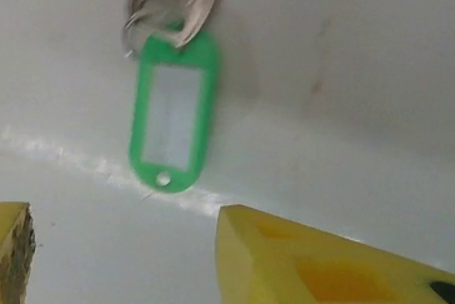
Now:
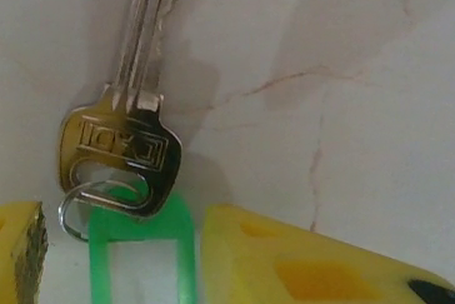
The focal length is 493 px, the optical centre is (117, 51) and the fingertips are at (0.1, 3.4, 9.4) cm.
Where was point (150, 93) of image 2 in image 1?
out of view
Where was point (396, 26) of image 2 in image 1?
out of view
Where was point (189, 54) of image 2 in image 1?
out of view
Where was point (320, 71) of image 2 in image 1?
out of view
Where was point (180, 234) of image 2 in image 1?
[206, 66]
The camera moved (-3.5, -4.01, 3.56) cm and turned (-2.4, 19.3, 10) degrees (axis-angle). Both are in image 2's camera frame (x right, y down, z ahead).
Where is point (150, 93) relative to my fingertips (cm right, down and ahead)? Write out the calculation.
In image 1: out of view, so can't triangulate
Depth by eye ≈ 9.7 cm
Right of the camera = (x − centre x) × depth ÷ focal length = (150 − 117) × 9.7 ÷ 493 = 0.6 cm
Down from the camera = (y − centre y) × depth ÷ focal length = (93 − 51) × 9.7 ÷ 493 = 0.8 cm
From the fingertips = (right, down, depth) − fingertips = (0.6, 0.8, 9.7) − (0.1, 3.4, 9.4) = (0.5, -2.6, 0.3) cm
Is that point where the fingertips would close? no
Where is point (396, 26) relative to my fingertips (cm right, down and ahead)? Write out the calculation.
In image 1: out of view, so can't triangulate
Depth by eye ≈ 9.6 cm
Right of the camera = (x − centre x) × depth ÷ focal length = (396 − 117) × 9.6 ÷ 493 = 5.4 cm
Down from the camera = (y − centre y) × depth ÷ focal length = (26 − 51) × 9.6 ÷ 493 = -0.5 cm
From the fingertips = (right, down, depth) − fingertips = (5.4, -0.5, 9.6) − (0.1, 3.4, 9.4) = (5.3, -3.9, 0.2) cm
Is that point where the fingertips would close? no
